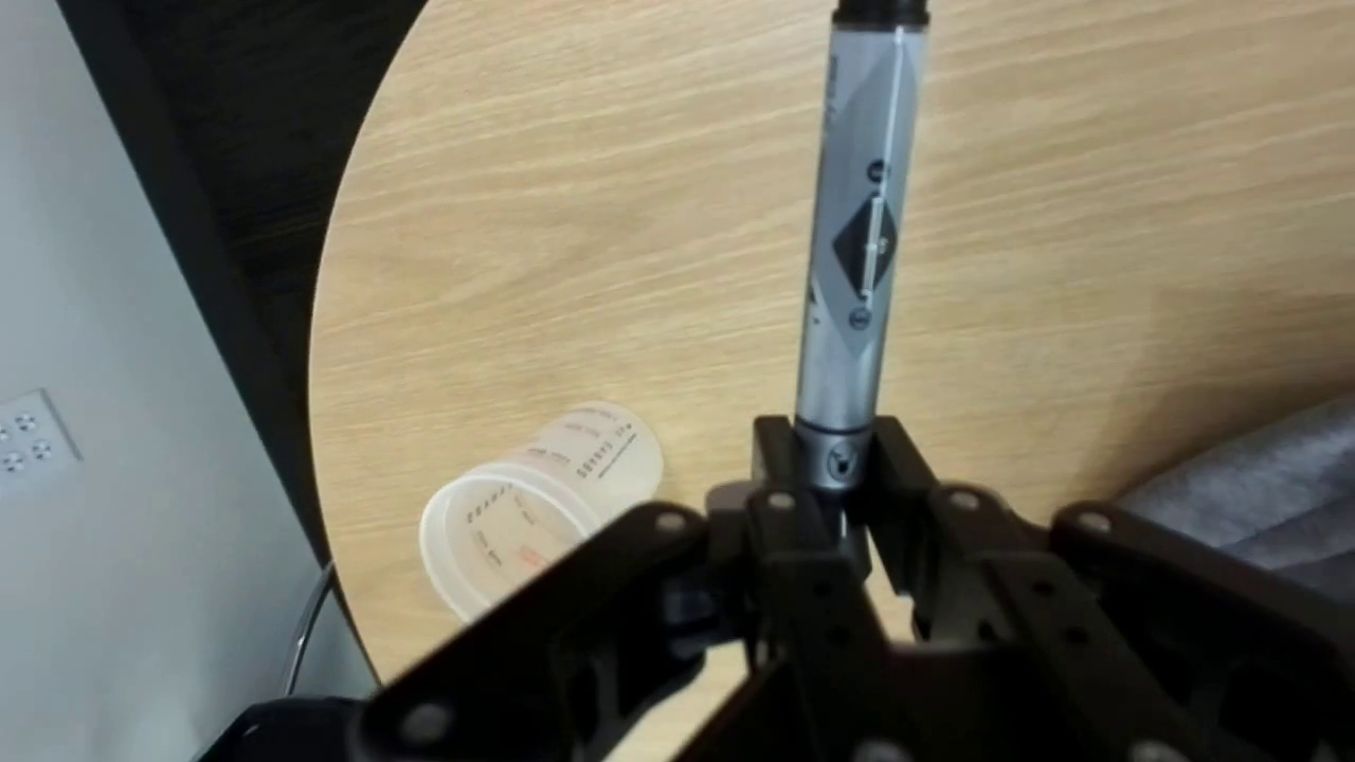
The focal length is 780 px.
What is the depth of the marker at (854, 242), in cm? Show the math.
Physical size: about 1.5 cm
Edge pixels: (812, 238), (898, 247)
Apparent size = sqrt((898 - 812)^2 + (247 - 238)^2) = 86 px
Depth = focal length * physical size / apparent size = 780 * 1.5 / 86 = 13.6 cm
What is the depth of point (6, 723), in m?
1.004
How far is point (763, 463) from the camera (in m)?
0.152
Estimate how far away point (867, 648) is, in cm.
8.6
